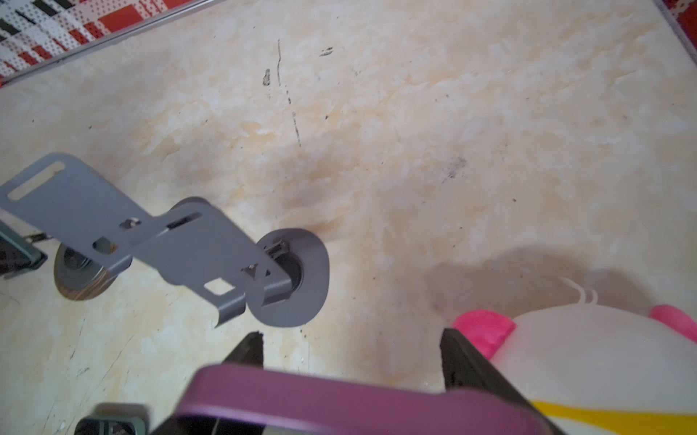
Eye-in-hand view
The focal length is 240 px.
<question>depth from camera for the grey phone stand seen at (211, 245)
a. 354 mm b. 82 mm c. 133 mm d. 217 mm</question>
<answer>c.</answer>
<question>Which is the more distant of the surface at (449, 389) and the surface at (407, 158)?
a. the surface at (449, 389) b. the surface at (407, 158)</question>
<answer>b.</answer>
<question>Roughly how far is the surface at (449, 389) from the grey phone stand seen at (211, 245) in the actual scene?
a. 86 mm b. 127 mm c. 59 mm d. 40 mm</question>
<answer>b.</answer>
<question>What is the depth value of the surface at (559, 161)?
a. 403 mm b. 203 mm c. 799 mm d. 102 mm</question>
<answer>b.</answer>
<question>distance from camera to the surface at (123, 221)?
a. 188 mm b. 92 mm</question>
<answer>a.</answer>
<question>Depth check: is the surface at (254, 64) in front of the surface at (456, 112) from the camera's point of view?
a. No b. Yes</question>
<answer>a.</answer>
